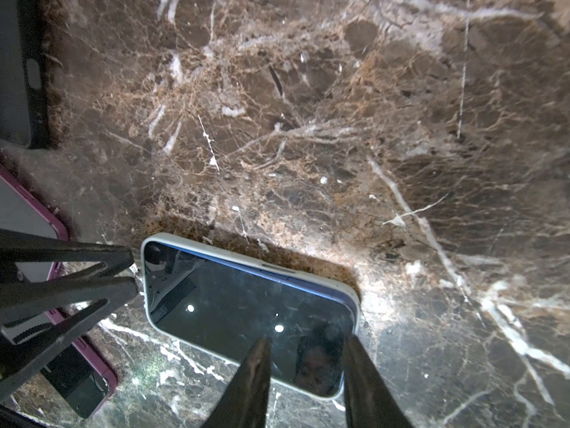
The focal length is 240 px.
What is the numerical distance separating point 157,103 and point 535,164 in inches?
8.48

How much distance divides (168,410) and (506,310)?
264 mm

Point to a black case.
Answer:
(1, 74)

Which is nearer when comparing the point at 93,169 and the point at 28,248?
the point at 28,248

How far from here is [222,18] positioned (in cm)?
14.0

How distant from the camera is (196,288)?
6.55 inches

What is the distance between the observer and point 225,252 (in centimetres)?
15.6

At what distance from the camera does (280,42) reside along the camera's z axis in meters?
0.131

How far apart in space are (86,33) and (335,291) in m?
0.230

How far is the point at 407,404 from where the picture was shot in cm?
14.2

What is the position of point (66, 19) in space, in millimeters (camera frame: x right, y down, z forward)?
(-151, -126, 180)

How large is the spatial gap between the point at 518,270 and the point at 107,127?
270 millimetres

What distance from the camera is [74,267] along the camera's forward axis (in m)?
0.227

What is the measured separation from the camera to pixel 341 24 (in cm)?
11.9

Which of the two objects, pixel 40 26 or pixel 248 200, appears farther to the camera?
pixel 40 26

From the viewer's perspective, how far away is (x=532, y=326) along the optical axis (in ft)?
0.364

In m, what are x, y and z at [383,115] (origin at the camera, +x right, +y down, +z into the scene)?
(0.052, -0.048, 0.119)

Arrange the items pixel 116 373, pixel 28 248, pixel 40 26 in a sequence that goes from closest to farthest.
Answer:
pixel 28 248, pixel 40 26, pixel 116 373
